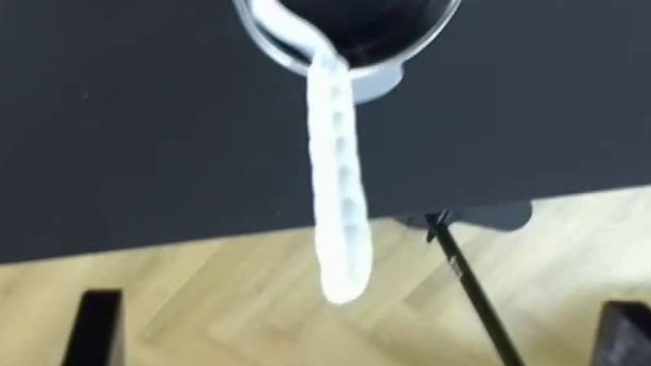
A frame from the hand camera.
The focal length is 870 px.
1. Who's closer to the camera, the surface at x=396, y=141 or the surface at x=575, y=342? Answer in a sentence.
Pretty sure it's the surface at x=396, y=141.
2. Find the depth of the surface at x=192, y=97. Measure in cm. Tell me briefly.
About 57.2 cm.
3. Can you tell me whether the surface at x=587, y=335 or the surface at x=439, y=76 is closer to the camera? Tell me briefly.
Should be the surface at x=439, y=76.
4. In this picture, how far from the camera is the surface at x=445, y=222, in cm? Answer in a sentence.
It's roughly 155.4 cm from the lens.
